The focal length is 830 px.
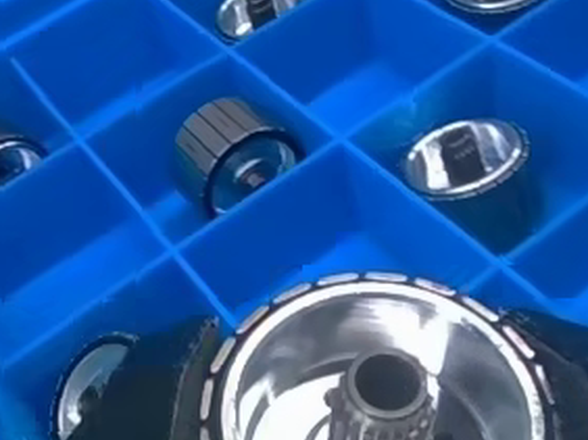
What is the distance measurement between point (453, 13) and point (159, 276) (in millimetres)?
132

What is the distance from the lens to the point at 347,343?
8.7 centimetres

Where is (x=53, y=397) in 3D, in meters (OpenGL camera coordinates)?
(-0.056, -0.041, -0.187)

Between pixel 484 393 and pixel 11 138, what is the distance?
20.8 cm

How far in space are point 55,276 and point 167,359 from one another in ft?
0.566

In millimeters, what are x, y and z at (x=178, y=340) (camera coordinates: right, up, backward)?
(-12, -13, -85)

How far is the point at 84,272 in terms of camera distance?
9.52 inches

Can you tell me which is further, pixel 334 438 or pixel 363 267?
pixel 363 267

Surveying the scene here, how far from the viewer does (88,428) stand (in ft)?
0.230

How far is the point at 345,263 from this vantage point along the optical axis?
0.225m

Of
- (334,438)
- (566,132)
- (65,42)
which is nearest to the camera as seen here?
(334,438)

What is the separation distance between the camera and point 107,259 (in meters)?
0.243

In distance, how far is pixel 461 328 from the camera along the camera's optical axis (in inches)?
3.28

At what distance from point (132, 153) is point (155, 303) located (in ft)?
0.205

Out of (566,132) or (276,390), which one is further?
(566,132)

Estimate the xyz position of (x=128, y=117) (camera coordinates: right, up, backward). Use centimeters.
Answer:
(-4.9, 3.0, -24.7)

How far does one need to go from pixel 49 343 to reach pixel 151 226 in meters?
0.043

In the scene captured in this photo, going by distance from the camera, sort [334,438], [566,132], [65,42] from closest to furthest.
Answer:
[334,438]
[566,132]
[65,42]

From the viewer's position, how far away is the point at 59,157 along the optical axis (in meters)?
0.238

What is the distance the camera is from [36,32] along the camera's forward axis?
271mm

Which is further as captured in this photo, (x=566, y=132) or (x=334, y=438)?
(x=566, y=132)

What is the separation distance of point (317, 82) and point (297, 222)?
0.222ft

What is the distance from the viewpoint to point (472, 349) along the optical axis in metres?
0.083
